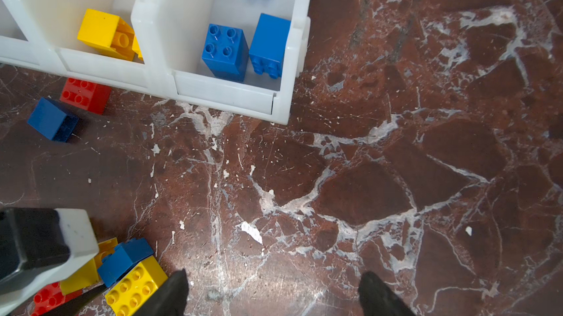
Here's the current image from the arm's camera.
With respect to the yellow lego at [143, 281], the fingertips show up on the right side of the frame.
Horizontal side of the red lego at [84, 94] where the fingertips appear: right
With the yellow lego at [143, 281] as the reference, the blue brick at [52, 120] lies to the left in the picture.
